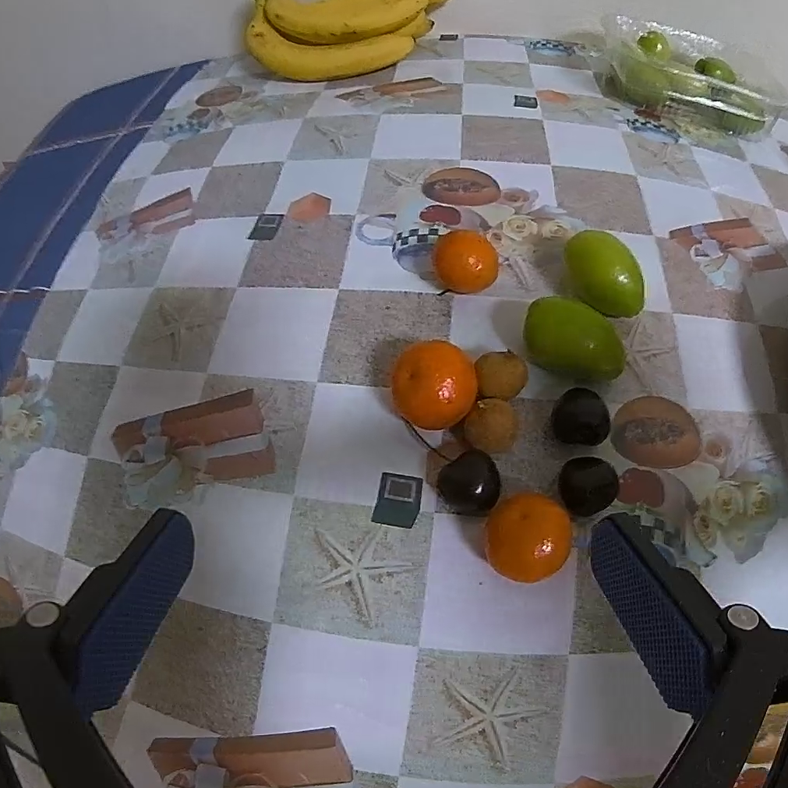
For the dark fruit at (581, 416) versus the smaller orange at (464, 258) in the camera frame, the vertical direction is down.
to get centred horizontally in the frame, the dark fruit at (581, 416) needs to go left.
